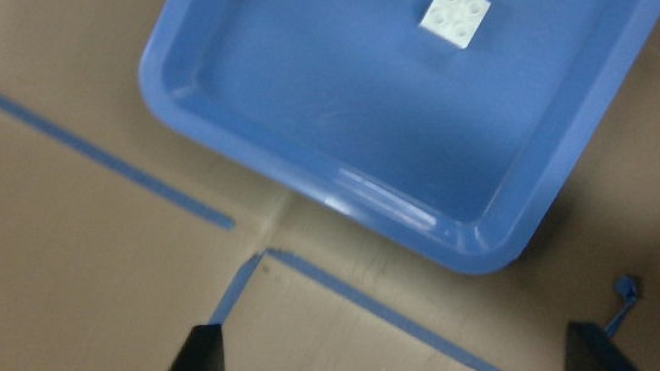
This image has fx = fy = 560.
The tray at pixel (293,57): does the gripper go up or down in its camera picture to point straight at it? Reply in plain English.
Judging by the wrist camera, the tool tip reaches alignment with the tray at pixel (293,57) by moving up.
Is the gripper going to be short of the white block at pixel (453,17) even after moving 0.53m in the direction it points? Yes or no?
no
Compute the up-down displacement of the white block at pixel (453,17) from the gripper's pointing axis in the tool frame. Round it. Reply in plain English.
Viewed through the wrist-mounted camera, the white block at pixel (453,17) is displaced vertically from the gripper's boresight by 0.11m up.
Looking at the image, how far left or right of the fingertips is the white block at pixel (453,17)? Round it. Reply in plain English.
The lateral offset of the white block at pixel (453,17) from the gripper fingertips is 0.05m to the right.
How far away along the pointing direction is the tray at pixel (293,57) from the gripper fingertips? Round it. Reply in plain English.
Along where the gripper points, the separation between its tips and the tray at pixel (293,57) is 0.24m.
